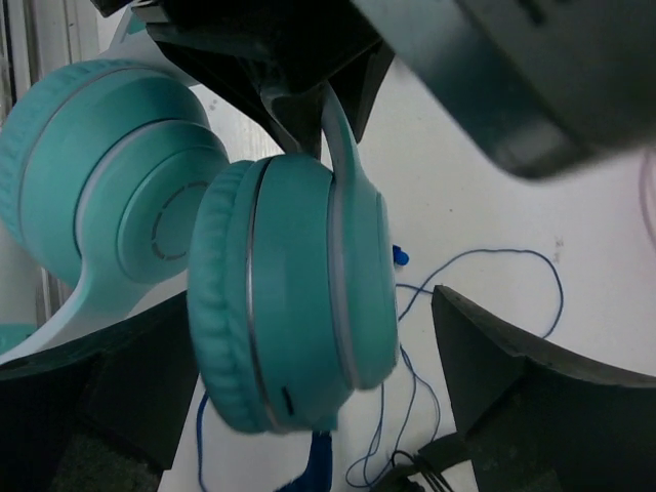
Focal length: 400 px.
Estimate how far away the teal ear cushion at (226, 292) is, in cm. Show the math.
Physical span ≈ 6.7 cm
Edges: (223, 171), (230, 425)
Apparent span = √((230 − 223)² + (425 − 171)²) = 254 px
Depth = focal length × physical span / apparent span = 400 × 6.7 / 254 = 10.6 cm
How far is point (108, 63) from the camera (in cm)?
13.6
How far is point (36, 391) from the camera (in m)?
0.06
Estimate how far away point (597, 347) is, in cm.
37.9
